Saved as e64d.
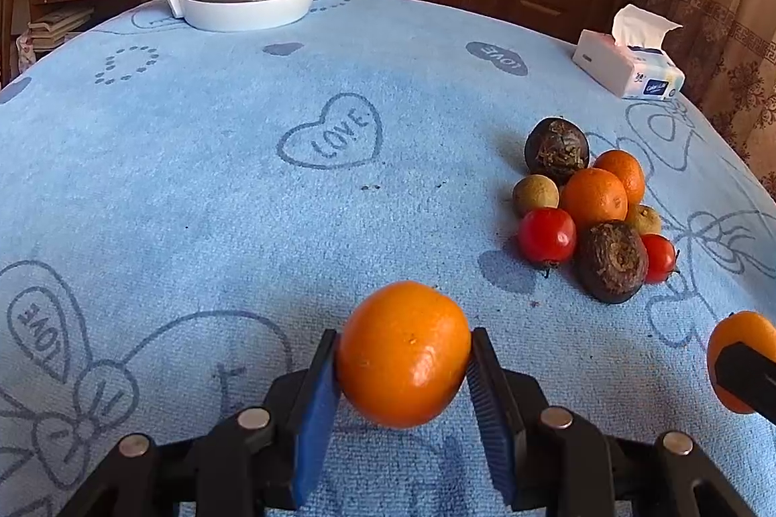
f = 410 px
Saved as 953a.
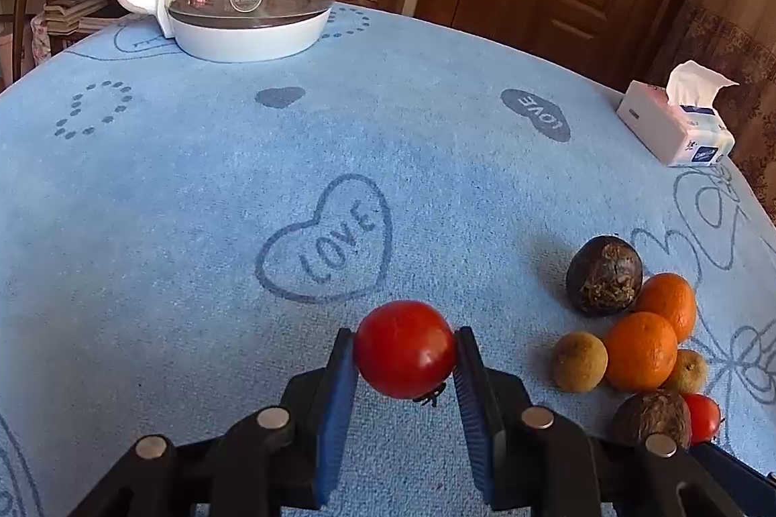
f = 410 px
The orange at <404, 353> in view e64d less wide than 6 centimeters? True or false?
True
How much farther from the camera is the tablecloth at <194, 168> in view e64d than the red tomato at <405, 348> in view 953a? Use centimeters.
8.6
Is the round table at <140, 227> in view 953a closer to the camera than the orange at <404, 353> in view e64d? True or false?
False
